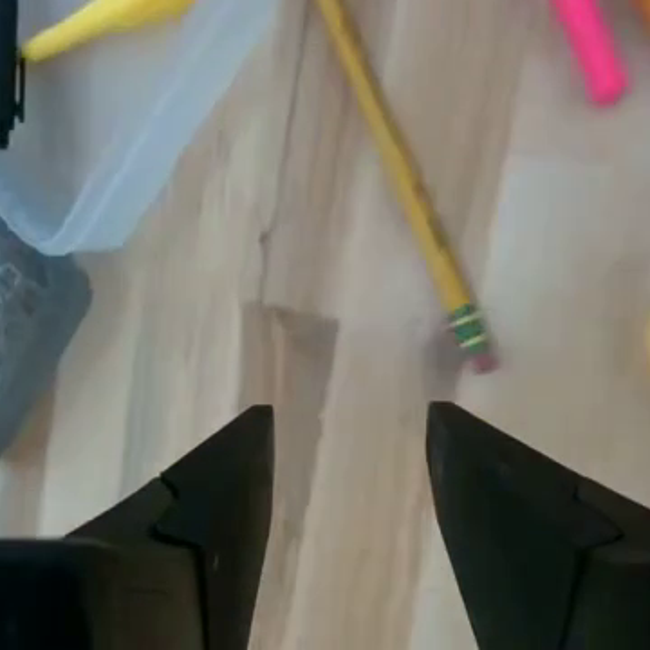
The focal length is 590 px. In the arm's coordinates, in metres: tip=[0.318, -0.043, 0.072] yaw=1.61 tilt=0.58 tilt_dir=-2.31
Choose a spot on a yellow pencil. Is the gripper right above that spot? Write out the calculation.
Yellow pencil: pixel (466, 322)
Spot straight below the gripper: (447, 401)
Error right in the picture ~ 0.008 m
Error up in the picture ~ 0.025 m
Picture right, in the arm's axes = (cos(yaw), sin(yaw)) = (cos(1.61), sin(1.61)) = (-0.039, 0.999)
Picture up, in the arm's axes = (-sin(yaw), cos(yaw)) = (-0.999, -0.039)
Move = error right * picture right + error up * picture up = 0.008 * (-0.039, 0.999) + 0.025 * (-0.999, -0.039) = (-0.025, 0.007) m
Goal = tip + move = (0.318, -0.043) + (-0.025, 0.007) = (0.293, -0.036) m
Length of the move = sqrt((-0.025)**2 + 0.007**2) = 0.026 m
Lined up (within 0.02 m)? 0.026 >= 0.02, so no
